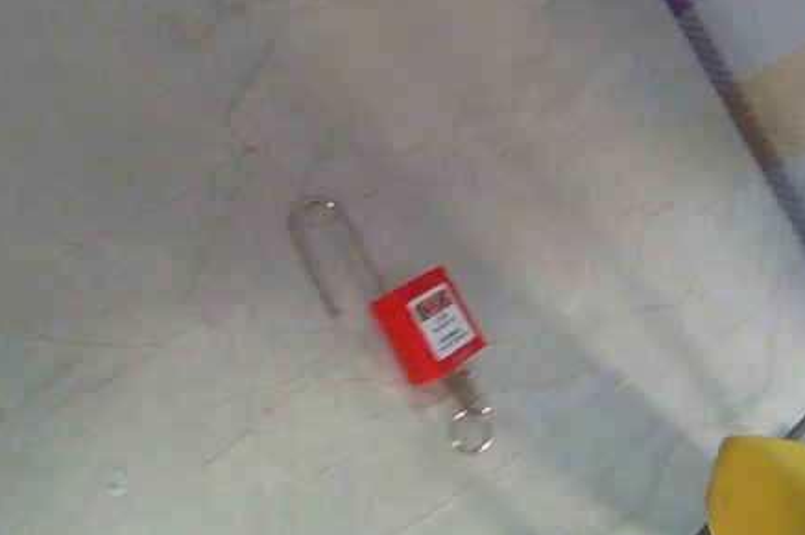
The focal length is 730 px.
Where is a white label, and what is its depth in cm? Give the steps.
Position in the image: (436, 312)
Edges: (425, 292), (457, 350)
Size in the image = sqrt((457 - 425)**2 + (350 - 292)**2) = 66 px
Physical size ~ 3.1 cm
Depth = focal length * physical size / size in the image = 730 * 3.1 / 66 = 34.3 cm
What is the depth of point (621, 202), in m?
0.492
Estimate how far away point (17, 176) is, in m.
0.285
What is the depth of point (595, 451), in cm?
39.0
